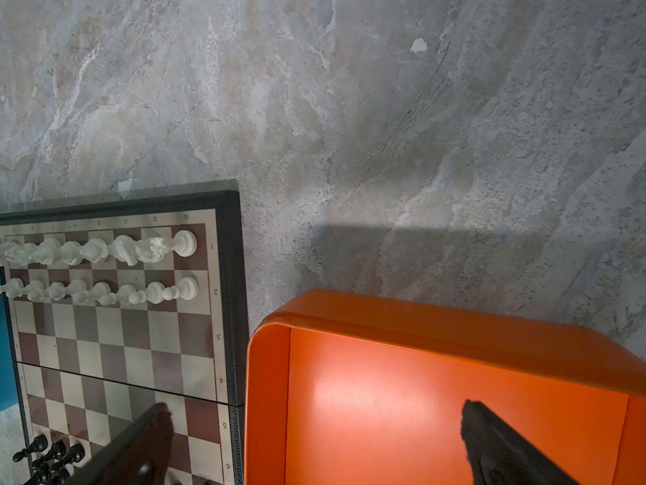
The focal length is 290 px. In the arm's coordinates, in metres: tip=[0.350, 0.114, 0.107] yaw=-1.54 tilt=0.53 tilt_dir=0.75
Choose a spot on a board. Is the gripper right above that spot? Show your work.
Board: pixel (122, 343)
Where the gripper would land: (367, 323)
Error right in the image ~ -0.206 m
Error up in the image ~ -0.034 m
Image right, in the arm's axes = (cos(yaw), sin(yaw)) = (cos(-1.54), sin(-1.54)) = (0.031, -1.000)
Image up, in the arm's axes = (-sin(yaw), cos(yaw)) = (1.000, 0.031)
Move = error right * image right + error up * image up = -0.206 * (0.031, -1.000) + (-0.034) * (1.000, 0.031) = (-0.040, 0.205) m
Target = tip + move = (0.350, 0.114) + (-0.040, 0.205) = (0.310, 0.319) m
Distance to move = sqrt((-0.040)**2 + 0.205**2) = 0.209 m
Lined up (within 0.02 m)? 0.209 >= 0.02, so no
